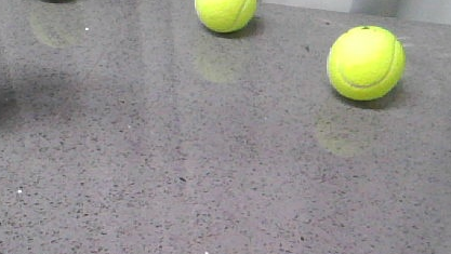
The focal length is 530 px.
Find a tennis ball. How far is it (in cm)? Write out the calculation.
Position in the image: (367, 56)
Opposite edges: (327, 63), (403, 63)
Size in the image = 403 - 327 = 76 px
Physical size ~ 6.5 cm
Depth = focal length * physical size / size in the image = 530 * 6.5 / 76 = 45.3 cm
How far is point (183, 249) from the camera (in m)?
0.347
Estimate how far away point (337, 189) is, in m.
0.402
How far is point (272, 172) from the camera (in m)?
0.414
